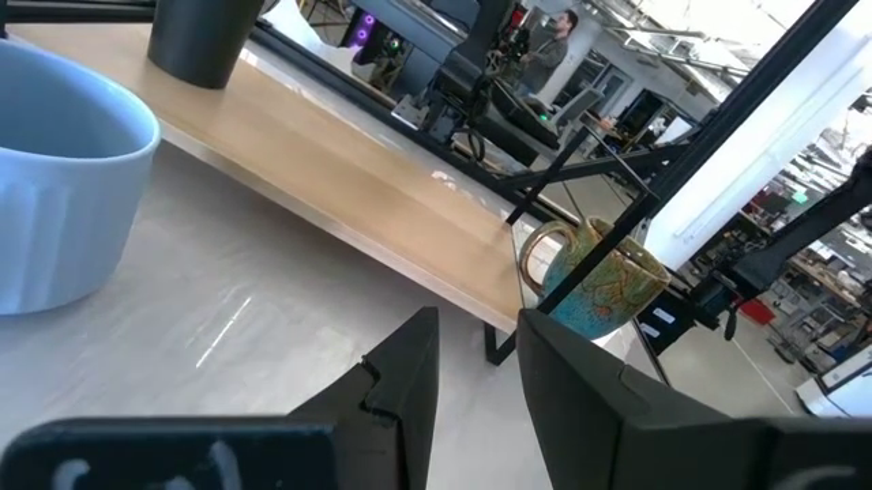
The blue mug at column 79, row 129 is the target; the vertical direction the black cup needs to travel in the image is down.
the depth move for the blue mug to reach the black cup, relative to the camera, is farther
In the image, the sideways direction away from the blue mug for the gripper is right.
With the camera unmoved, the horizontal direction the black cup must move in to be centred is right.
